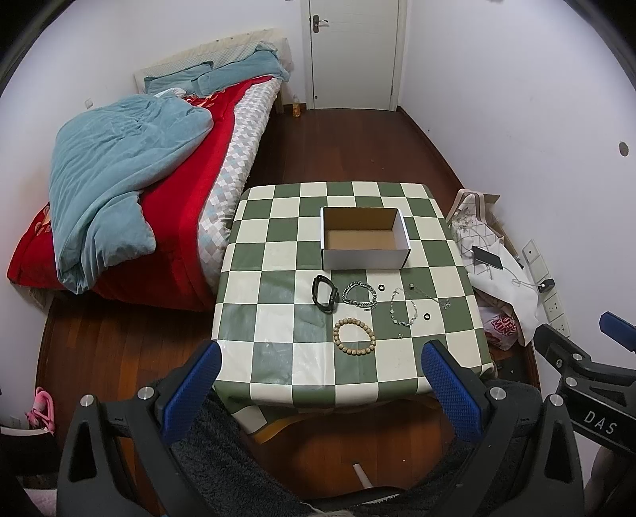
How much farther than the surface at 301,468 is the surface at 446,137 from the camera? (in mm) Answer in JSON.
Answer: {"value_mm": 709}
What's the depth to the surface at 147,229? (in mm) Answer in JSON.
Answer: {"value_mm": 504}
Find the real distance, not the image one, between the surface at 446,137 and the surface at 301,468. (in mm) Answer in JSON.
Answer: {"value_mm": 1925}
